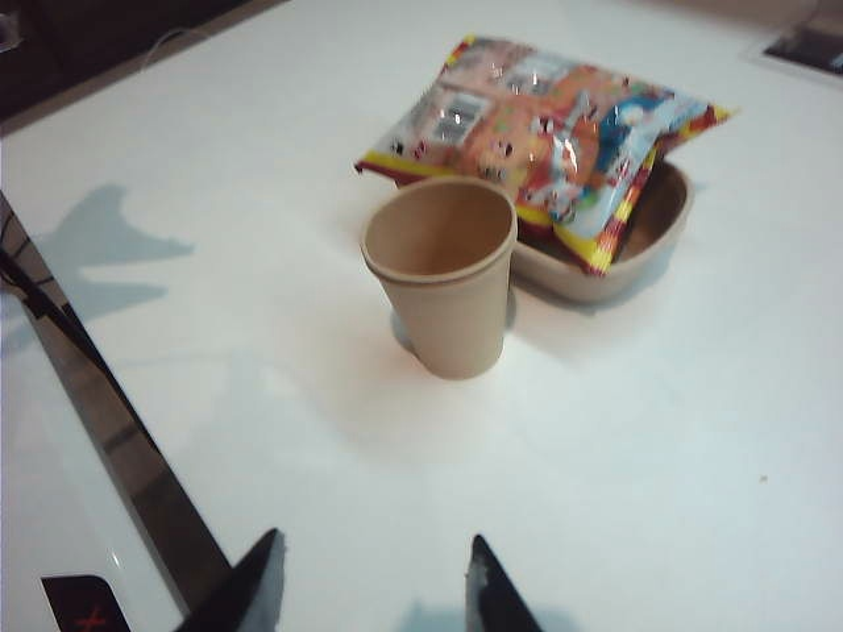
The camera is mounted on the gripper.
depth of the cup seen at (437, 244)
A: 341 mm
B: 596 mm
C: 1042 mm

A: 341 mm

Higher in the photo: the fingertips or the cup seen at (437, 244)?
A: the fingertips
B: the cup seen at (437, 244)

B: the cup seen at (437, 244)

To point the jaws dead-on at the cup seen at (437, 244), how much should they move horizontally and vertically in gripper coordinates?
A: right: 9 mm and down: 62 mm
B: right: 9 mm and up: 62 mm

A: right: 9 mm and down: 62 mm

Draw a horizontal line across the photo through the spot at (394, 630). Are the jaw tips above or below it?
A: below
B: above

B: above

